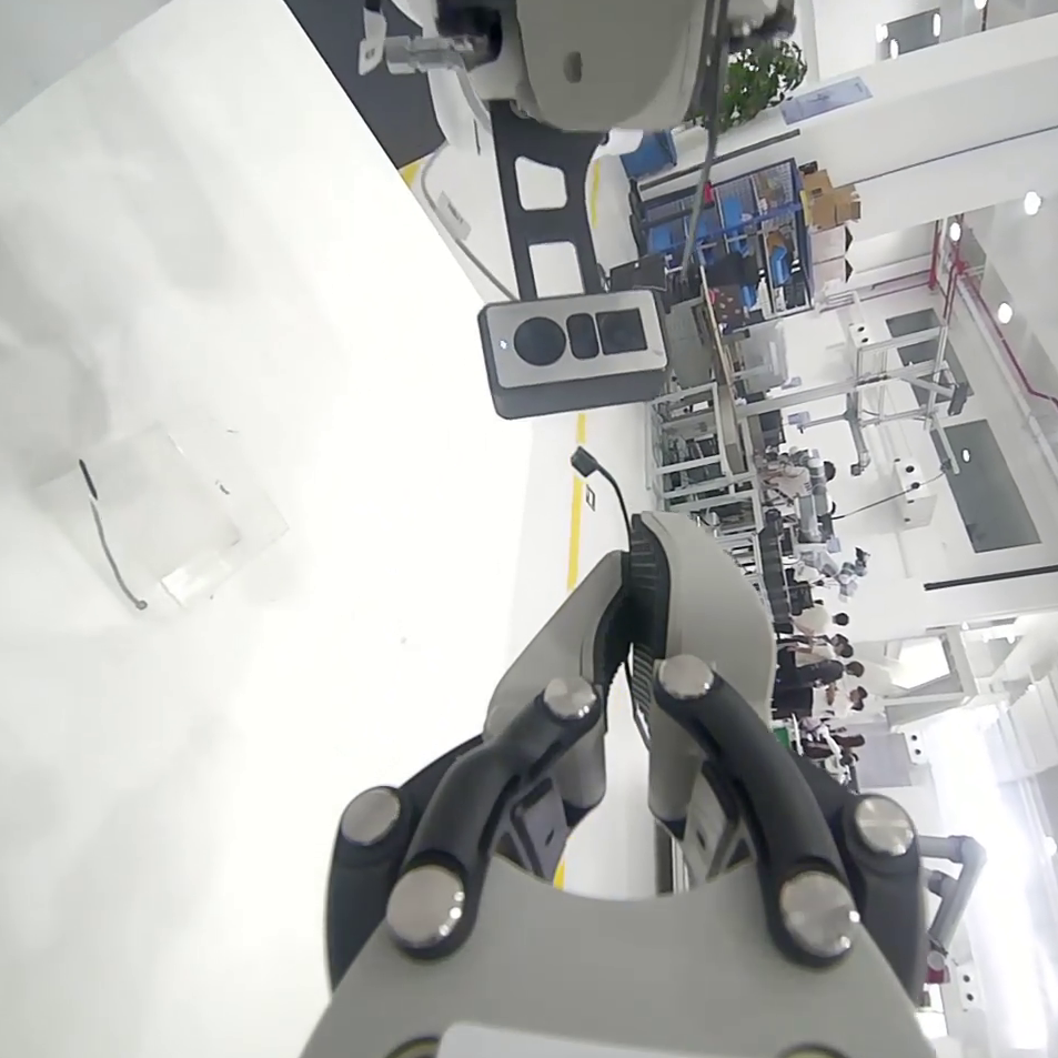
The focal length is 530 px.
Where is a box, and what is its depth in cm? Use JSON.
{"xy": [827, 204], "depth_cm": 453.8}
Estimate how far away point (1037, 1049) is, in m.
4.665
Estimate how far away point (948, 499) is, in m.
6.179
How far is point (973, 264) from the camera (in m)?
6.222
